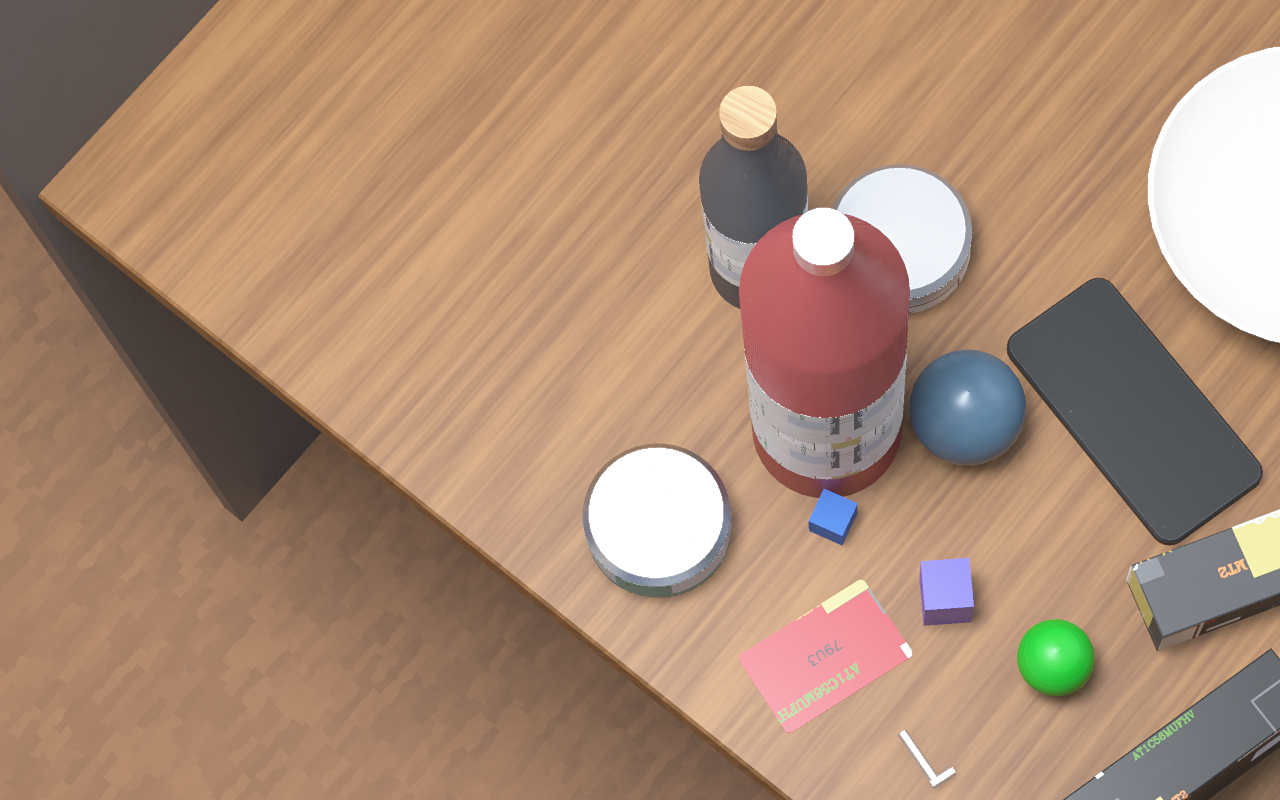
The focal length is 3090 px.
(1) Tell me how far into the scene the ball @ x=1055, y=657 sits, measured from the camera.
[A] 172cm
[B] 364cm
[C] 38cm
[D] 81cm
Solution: A
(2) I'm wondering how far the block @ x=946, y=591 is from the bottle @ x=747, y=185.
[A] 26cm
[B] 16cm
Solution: A
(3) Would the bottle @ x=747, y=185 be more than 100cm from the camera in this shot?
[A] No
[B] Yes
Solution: B
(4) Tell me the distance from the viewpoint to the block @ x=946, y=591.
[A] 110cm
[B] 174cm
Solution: B
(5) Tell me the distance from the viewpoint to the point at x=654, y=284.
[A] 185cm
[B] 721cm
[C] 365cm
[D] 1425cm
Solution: A
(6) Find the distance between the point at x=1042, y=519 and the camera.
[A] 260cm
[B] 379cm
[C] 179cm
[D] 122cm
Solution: C
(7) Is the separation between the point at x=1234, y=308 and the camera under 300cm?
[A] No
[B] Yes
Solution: B
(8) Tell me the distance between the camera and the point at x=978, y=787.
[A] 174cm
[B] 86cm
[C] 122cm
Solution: A
